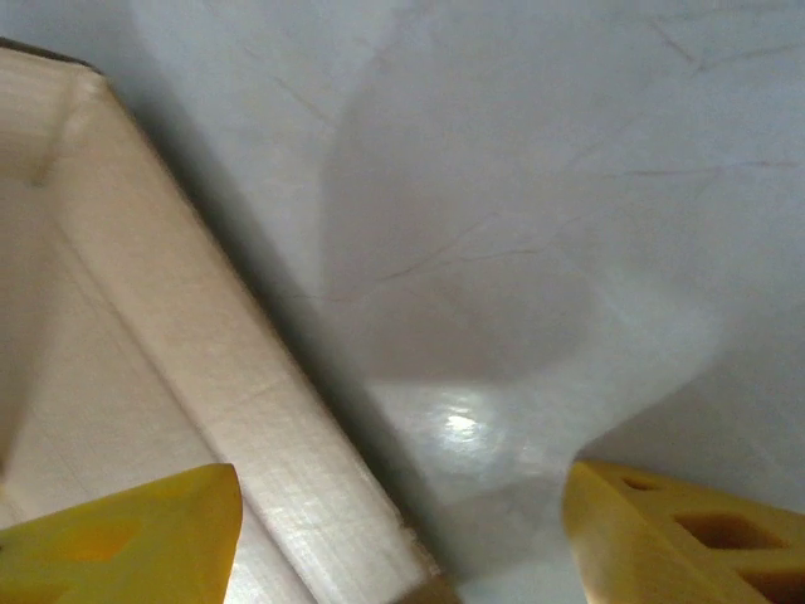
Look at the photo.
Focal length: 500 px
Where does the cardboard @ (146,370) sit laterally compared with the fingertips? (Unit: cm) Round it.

left 7 centimetres

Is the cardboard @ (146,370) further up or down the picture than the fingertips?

up

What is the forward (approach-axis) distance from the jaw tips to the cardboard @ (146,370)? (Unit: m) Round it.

0.05 metres

